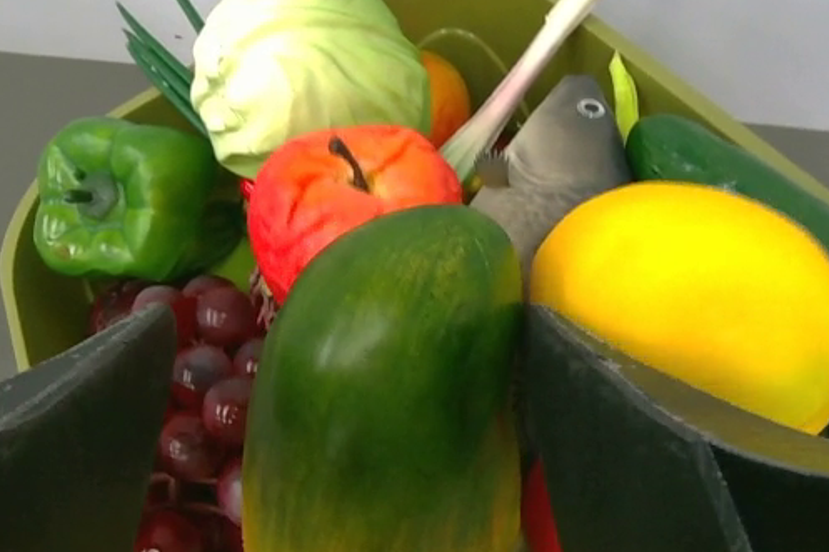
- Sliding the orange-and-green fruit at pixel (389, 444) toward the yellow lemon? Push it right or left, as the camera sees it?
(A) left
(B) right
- (B)
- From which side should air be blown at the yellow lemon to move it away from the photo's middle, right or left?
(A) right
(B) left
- (B)
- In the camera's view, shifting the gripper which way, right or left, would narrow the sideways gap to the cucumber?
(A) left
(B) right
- (B)
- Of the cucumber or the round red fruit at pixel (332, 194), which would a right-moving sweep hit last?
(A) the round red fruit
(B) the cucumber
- (B)
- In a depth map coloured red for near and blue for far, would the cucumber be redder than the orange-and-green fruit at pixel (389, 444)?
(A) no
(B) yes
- (A)
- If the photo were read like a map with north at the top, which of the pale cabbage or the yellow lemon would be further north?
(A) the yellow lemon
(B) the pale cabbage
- (B)
